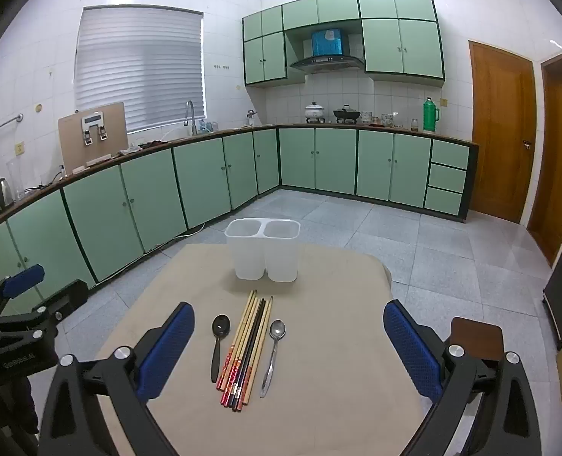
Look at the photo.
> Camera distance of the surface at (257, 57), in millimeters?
About 2333 millimeters from the camera.
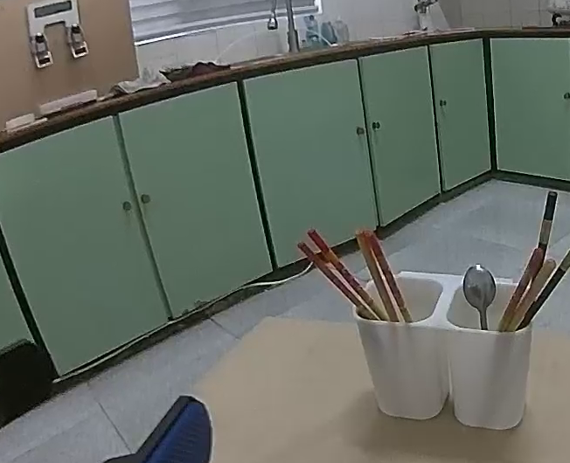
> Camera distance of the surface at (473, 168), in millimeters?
About 2513 millimeters from the camera.
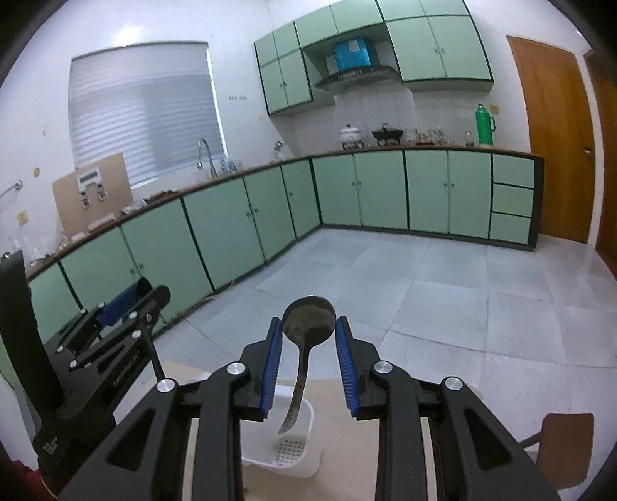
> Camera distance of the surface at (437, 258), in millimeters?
About 1535 millimeters from the camera.
